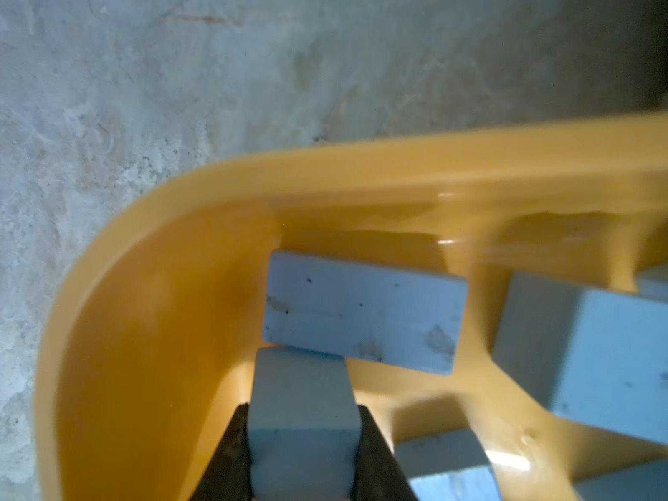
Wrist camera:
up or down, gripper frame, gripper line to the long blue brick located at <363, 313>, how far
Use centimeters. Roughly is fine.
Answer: 3 up
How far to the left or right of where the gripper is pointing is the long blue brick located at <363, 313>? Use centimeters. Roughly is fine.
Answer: 2 right
